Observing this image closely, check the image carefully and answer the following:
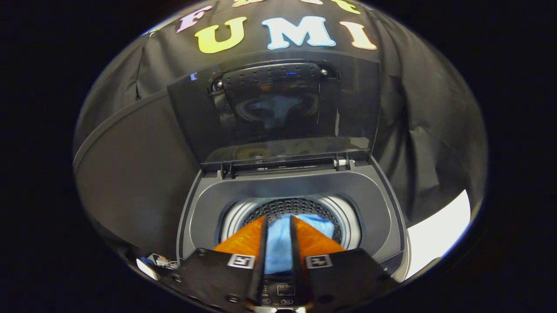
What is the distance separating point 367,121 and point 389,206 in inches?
6.61

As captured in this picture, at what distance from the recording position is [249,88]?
174 mm

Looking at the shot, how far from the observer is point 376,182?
0.213 m

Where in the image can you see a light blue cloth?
(278, 248)

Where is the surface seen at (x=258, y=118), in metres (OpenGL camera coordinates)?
(-0.038, 0.080, -0.211)

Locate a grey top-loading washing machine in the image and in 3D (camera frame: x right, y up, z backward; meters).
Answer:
[204,204], at (-0.144, -0.089, -0.225)

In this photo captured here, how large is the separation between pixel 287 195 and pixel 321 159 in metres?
0.098

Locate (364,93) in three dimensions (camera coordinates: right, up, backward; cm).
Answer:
(12.9, 12.5, -17.2)

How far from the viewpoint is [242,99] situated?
7.41 inches

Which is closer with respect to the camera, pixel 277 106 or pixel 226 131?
pixel 277 106

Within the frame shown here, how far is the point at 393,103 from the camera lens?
599 millimetres

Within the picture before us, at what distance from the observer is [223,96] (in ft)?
0.597

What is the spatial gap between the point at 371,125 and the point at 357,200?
163 millimetres

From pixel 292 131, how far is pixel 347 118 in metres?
0.096

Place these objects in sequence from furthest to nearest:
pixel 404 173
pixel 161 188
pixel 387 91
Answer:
pixel 404 173 > pixel 387 91 > pixel 161 188

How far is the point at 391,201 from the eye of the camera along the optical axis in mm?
171

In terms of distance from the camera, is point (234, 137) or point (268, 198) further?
point (268, 198)

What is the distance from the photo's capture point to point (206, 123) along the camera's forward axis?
213 millimetres

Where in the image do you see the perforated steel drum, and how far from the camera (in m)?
(300, 205), 0.249 m

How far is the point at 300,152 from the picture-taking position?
0.834 ft
